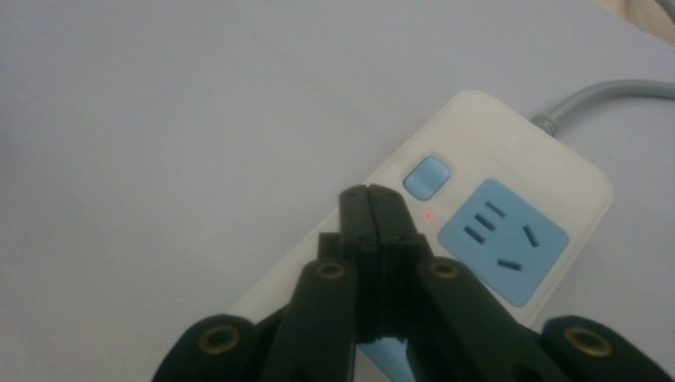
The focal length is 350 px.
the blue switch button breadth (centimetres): 1.1
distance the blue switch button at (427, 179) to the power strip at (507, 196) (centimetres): 2.9
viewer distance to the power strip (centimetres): 12.4
